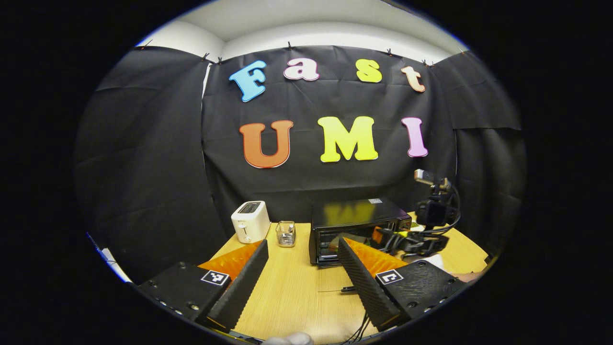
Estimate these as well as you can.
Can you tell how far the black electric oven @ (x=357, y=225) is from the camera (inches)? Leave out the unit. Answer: 15.1
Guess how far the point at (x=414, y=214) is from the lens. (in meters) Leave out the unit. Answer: 0.667
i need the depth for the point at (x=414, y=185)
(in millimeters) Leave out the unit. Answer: 771
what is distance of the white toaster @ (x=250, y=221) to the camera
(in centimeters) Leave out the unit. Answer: 53.1
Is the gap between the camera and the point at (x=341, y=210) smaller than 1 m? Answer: Yes.
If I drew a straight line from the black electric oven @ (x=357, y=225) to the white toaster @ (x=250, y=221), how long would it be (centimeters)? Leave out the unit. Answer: 38.2
